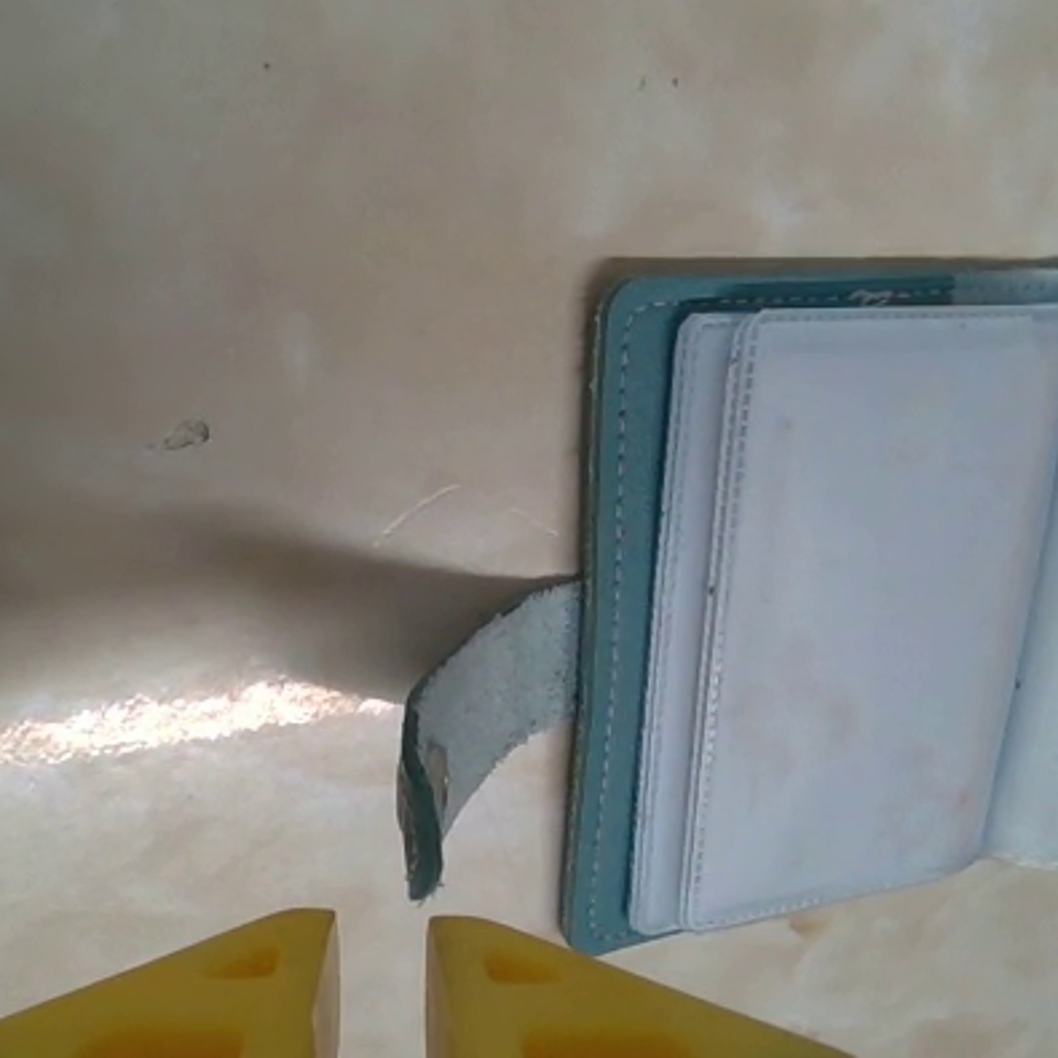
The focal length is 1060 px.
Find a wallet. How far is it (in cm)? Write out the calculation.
Position in the image: (903, 622)
Endpoints: (822, 276), (828, 900)
Size in the image = √((828 − 822)² + (900 − 276)²) = 624 px
Actual size ≈ 10.0 cm
Depth = focal length × actual size / size in the image = 1060 × 10.0 / 624 = 17.0 cm
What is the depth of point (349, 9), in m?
0.119
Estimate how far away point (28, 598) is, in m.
0.128
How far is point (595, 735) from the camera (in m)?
0.154
